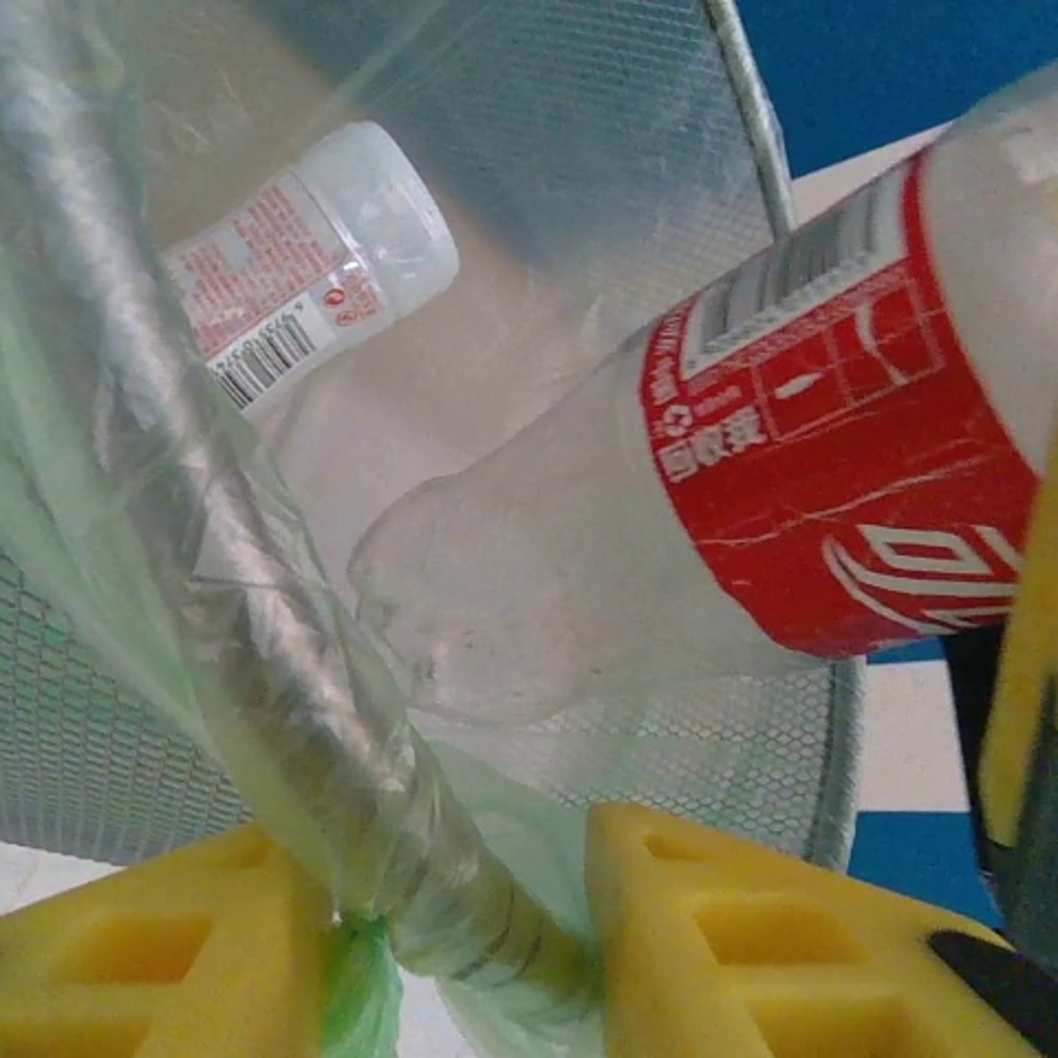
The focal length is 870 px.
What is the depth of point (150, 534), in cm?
6.4
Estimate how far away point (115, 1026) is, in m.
0.057
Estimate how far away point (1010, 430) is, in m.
0.083
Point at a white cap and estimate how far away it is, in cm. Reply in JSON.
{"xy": [391, 217], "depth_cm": 23.4}
